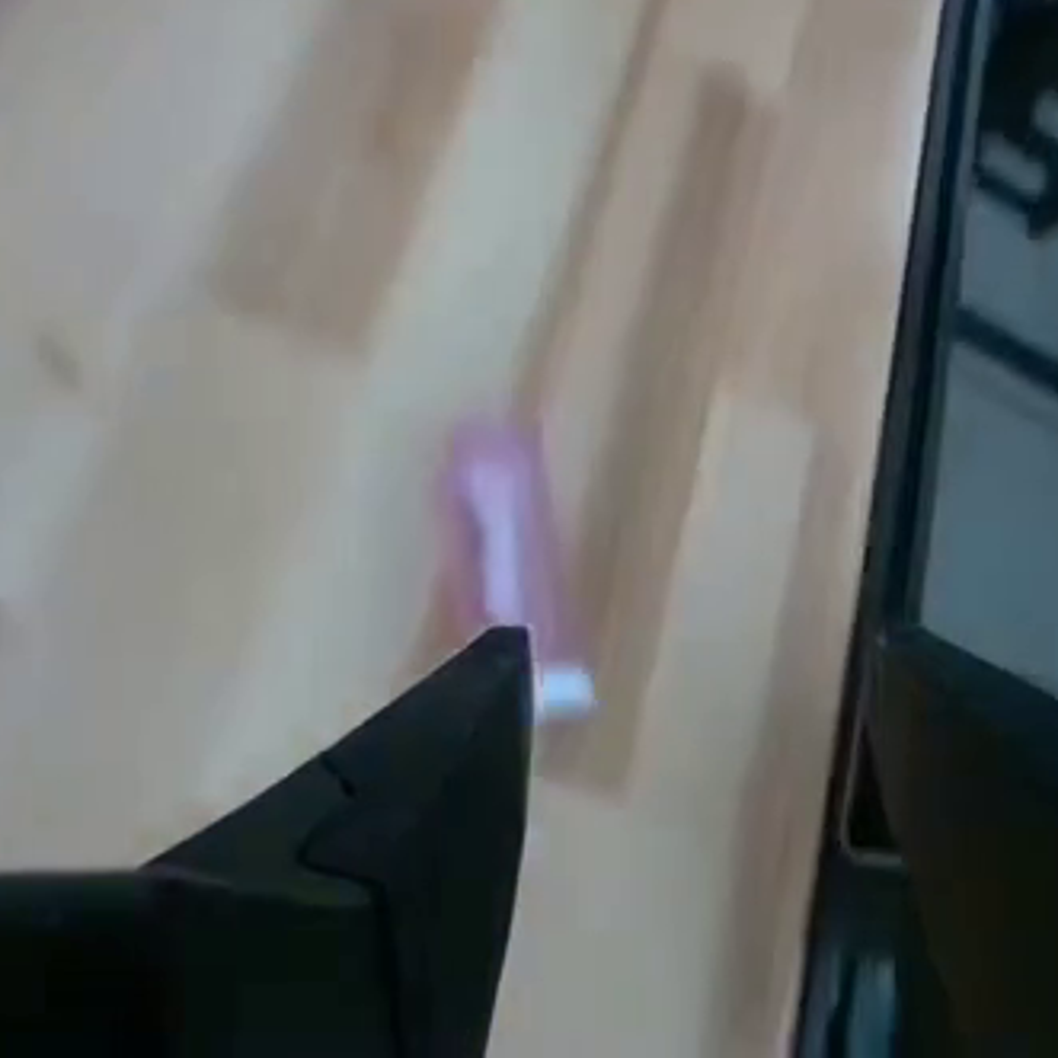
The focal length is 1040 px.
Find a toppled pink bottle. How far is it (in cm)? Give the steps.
Pixel: (506, 567)
Edges: (448, 585), (561, 561)
Span in the image = sqrt((561 - 448)^2 + (585 - 561)^2) = 116 px
Physical span: about 2.6 cm
Distance from the camera = focal length * physical span / span in the image = 1040 * 2.6 / 116 = 23.3 cm
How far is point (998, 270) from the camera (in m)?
1.634
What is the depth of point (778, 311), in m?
0.294
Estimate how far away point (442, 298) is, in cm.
24.9
